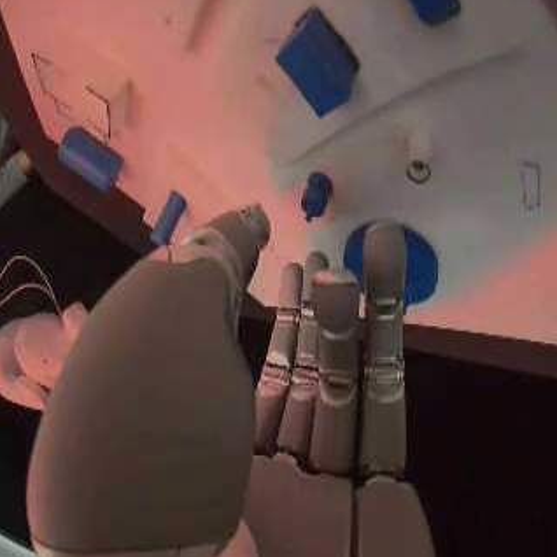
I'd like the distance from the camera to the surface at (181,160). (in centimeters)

16.1

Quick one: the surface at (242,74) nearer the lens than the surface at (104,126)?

yes

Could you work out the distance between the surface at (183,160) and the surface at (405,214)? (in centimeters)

14.8

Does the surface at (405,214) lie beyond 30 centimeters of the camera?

no

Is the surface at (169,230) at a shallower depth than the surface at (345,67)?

no

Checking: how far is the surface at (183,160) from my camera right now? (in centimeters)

16.0

